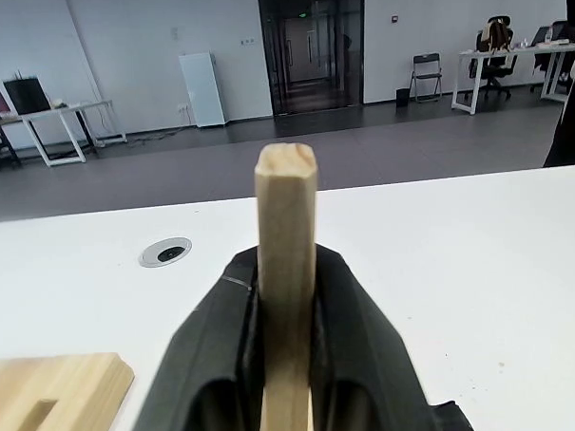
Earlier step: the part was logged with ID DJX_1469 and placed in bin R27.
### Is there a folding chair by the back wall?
Yes, a folding chair stands near the back wall.

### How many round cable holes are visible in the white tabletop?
One

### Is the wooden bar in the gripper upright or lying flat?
Upright

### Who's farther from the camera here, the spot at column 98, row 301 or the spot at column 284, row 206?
The spot at column 98, row 301

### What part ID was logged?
The logged part ID was DJX_1469.

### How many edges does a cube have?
A cube has twelve edges.

